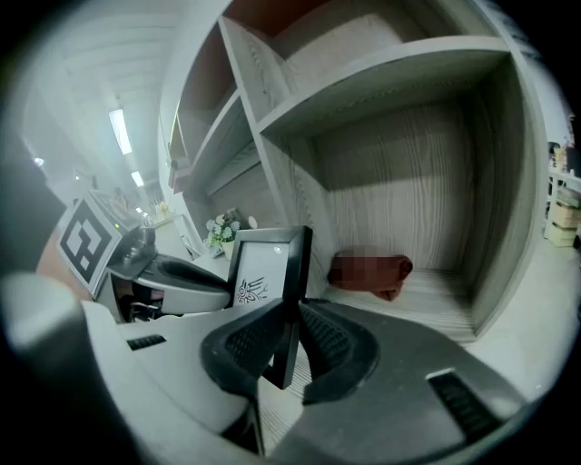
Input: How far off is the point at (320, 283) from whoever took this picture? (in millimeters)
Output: 239
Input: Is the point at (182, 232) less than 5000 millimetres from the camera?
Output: Yes
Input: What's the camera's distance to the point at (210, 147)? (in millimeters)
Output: 241
